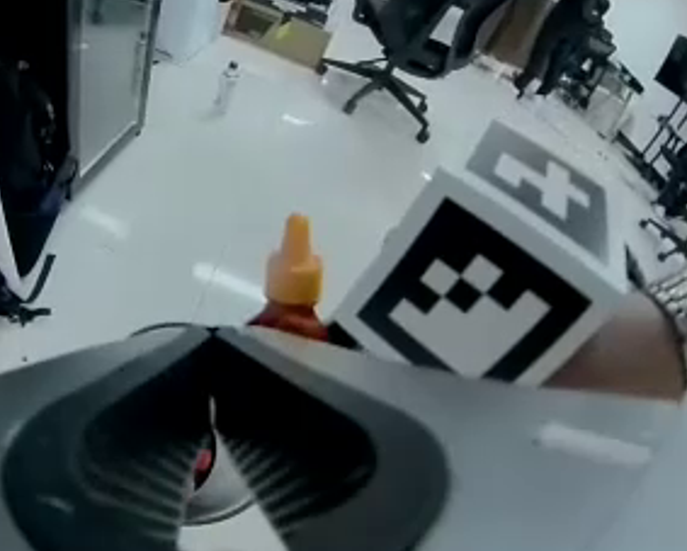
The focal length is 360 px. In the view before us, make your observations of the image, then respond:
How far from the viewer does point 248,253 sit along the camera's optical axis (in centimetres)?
90.4

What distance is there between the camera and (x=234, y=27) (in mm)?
1601

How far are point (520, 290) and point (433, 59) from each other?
1.636 m

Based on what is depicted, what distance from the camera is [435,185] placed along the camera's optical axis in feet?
0.356

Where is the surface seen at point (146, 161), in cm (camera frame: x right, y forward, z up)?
(-53.2, 88.0, 29.9)

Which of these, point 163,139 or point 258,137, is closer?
point 163,139

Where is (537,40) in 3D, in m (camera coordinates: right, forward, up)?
(2.132, 3.288, 2.125)

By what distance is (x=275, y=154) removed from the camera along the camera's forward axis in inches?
46.66

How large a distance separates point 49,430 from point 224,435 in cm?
6.7

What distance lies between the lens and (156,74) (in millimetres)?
1128

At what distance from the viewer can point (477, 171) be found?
0.109 metres

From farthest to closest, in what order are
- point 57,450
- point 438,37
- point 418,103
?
point 418,103
point 438,37
point 57,450

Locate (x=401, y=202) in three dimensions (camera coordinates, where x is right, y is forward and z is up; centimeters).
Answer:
(21.4, 136.7, 25.2)

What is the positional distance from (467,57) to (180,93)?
1267mm

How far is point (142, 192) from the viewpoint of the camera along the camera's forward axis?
0.822 meters

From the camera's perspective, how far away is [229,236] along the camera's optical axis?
898 millimetres

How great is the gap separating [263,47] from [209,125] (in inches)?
35.90

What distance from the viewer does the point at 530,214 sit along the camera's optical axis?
0.105 m

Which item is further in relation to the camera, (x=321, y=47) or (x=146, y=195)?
(x=321, y=47)

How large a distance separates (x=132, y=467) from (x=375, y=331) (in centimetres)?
8.2

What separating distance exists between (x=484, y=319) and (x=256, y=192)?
995mm

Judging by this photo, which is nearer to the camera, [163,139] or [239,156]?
[163,139]

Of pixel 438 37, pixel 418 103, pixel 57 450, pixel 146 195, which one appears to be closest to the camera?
pixel 57 450
